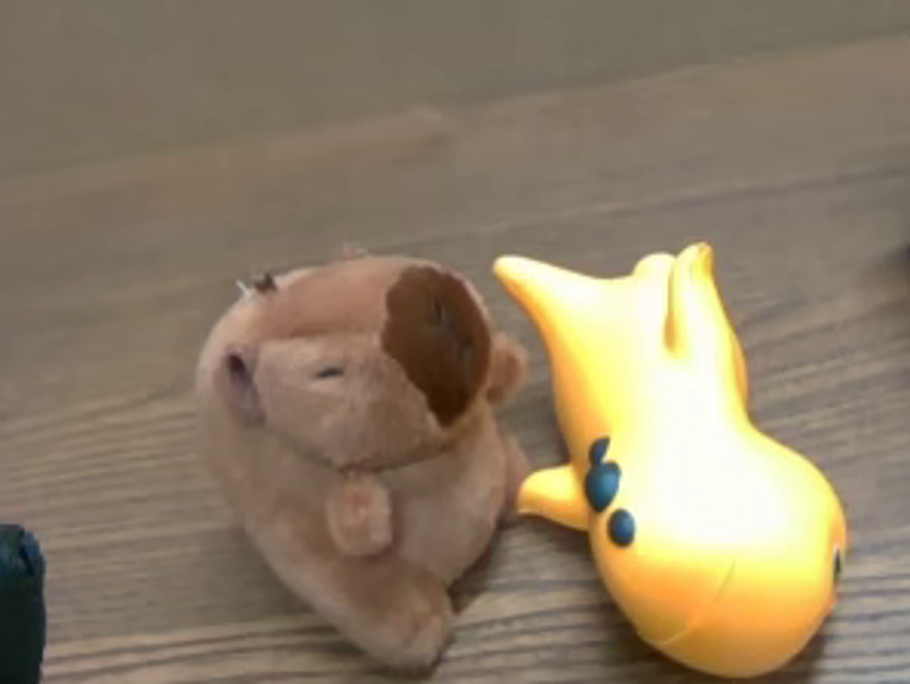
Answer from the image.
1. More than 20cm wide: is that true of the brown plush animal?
No.
